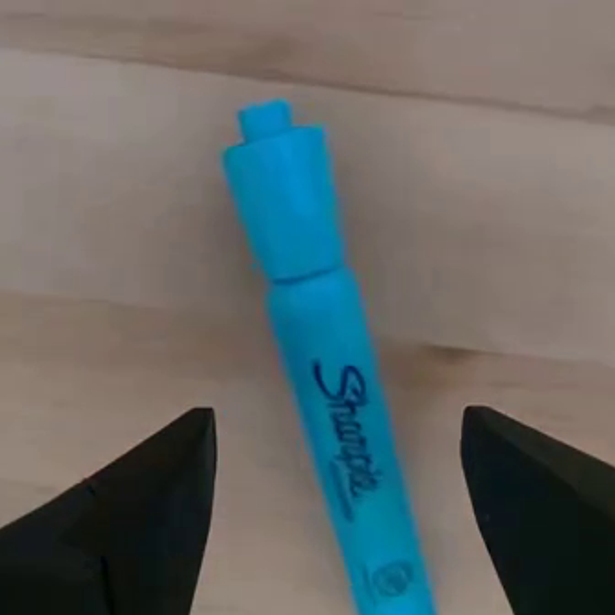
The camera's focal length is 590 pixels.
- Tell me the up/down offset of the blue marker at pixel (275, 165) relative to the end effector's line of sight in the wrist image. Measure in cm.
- up 4.8 cm
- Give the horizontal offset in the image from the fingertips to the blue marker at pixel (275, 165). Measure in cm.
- left 1.3 cm
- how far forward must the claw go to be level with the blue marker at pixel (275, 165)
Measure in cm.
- 0.6 cm
